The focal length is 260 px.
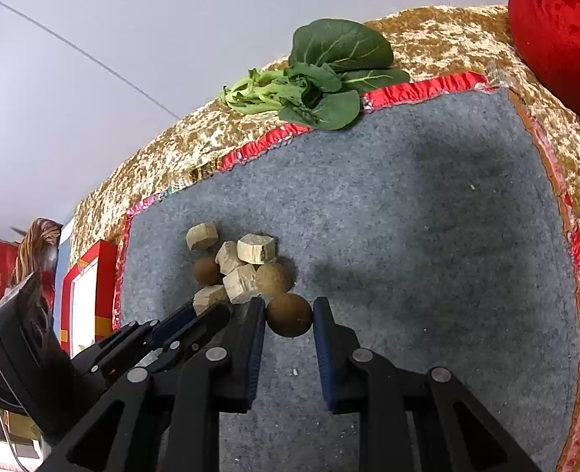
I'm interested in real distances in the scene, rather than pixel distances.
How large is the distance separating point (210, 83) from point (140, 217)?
0.613 ft

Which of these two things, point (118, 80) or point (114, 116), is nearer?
point (118, 80)

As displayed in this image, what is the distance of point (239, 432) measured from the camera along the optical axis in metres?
0.144

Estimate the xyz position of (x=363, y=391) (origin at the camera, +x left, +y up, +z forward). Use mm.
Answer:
(-22, -46, 66)

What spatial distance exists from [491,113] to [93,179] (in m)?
0.624

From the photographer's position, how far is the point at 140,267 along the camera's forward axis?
0.253 meters

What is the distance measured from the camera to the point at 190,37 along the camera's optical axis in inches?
8.30

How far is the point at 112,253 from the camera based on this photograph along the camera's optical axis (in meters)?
0.308

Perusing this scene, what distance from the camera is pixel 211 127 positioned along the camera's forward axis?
259mm

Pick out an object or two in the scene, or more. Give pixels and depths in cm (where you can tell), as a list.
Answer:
- brown round fruit (289, 315): 11.2 cm
- red box (95, 292)

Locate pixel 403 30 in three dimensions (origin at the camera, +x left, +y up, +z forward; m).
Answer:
(-0.110, 0.197, 0.175)

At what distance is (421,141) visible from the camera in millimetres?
138

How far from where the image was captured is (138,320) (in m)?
0.238

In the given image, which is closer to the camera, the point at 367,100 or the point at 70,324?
the point at 367,100

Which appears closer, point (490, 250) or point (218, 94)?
point (490, 250)

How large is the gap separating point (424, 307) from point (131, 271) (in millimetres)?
289

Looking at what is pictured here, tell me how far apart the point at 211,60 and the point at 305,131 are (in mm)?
174

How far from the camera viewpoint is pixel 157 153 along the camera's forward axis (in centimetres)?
32.3
